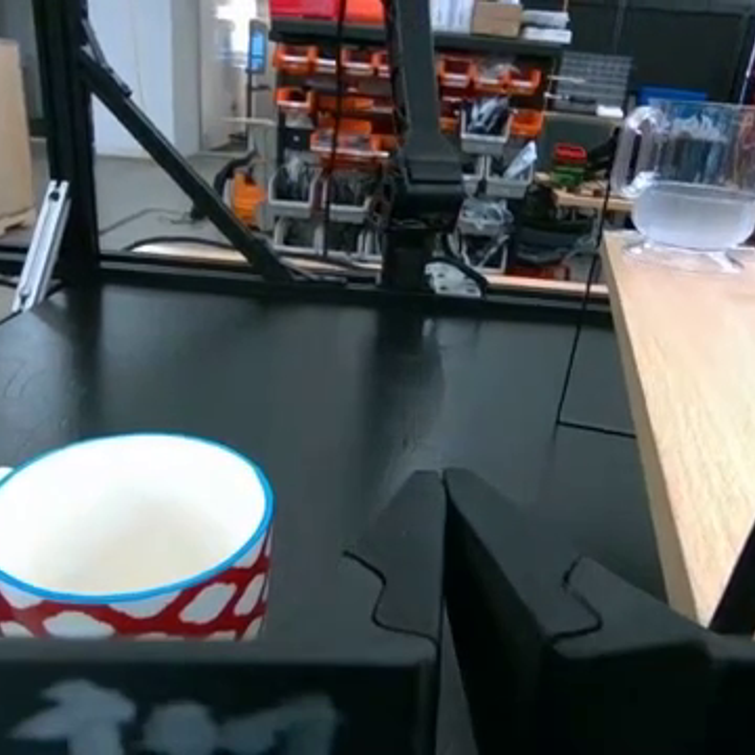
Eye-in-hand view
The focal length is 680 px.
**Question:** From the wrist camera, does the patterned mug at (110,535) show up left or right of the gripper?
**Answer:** I'd say left.

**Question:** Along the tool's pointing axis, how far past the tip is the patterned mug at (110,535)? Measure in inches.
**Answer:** Approx. 3.8 inches.

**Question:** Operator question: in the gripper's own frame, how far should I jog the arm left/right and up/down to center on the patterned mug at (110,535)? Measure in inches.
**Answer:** Shift 3.9 inches left and 2.9 inches down.

